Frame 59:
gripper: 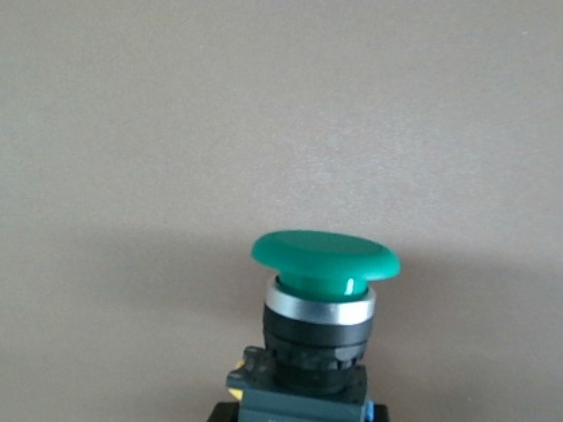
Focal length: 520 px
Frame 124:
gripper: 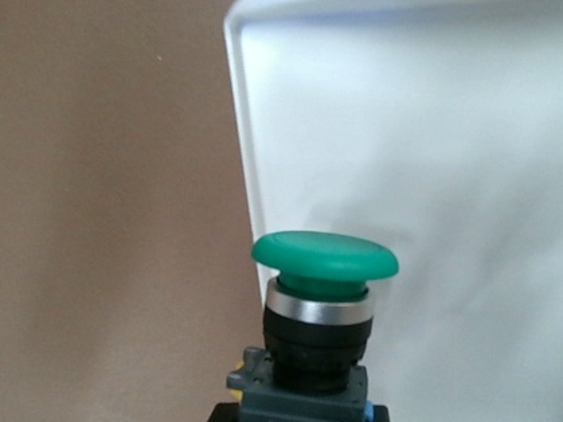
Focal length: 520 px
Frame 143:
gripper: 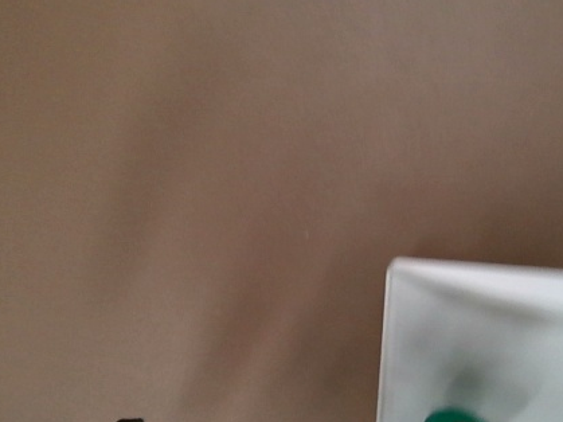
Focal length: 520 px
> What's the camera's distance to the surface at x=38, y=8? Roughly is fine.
363 millimeters
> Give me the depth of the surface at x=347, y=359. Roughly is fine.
347 millimeters
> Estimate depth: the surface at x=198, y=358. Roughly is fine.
377 millimeters
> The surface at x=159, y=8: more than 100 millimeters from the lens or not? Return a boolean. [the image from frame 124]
true
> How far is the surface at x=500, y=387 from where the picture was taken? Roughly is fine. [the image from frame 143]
241 millimeters
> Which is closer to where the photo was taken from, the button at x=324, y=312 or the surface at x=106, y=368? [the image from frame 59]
the button at x=324, y=312
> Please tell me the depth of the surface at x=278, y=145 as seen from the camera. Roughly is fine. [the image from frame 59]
216 millimeters
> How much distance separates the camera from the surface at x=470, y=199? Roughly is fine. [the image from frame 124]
221 millimeters
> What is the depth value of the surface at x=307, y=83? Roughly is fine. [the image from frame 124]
232 millimeters
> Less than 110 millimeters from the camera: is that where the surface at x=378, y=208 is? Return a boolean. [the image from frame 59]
false
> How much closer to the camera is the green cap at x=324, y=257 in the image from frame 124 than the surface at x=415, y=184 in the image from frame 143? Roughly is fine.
186 millimeters
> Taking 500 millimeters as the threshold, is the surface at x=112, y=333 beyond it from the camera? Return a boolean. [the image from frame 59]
false
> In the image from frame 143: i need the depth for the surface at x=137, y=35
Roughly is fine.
348 millimeters
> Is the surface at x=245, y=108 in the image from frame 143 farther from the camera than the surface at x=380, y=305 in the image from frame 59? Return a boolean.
true
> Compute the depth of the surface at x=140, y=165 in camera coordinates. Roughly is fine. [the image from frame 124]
275 millimeters
